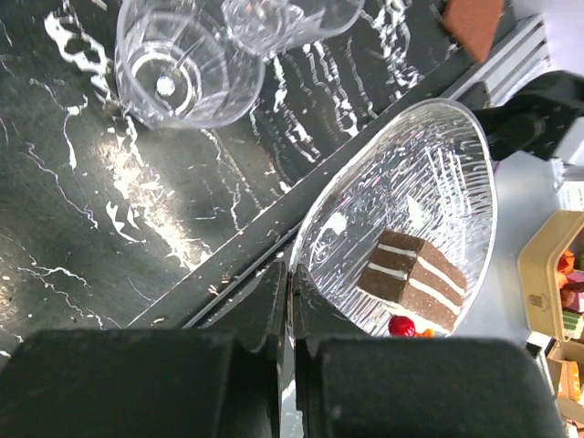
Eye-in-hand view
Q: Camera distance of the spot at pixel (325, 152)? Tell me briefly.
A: 0.366 m, roughly.
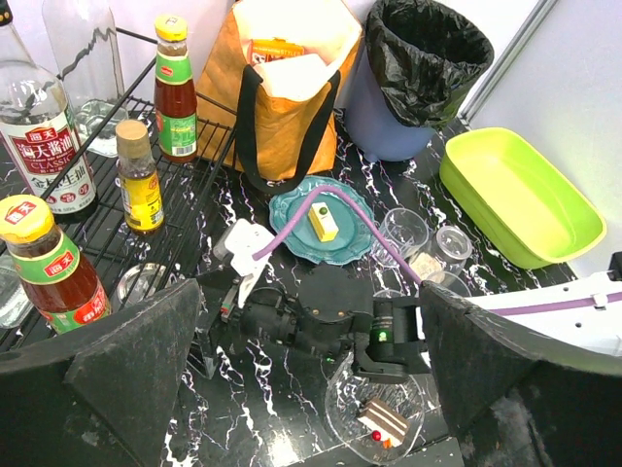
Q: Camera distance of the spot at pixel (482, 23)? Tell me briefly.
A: 0.880 m, roughly.
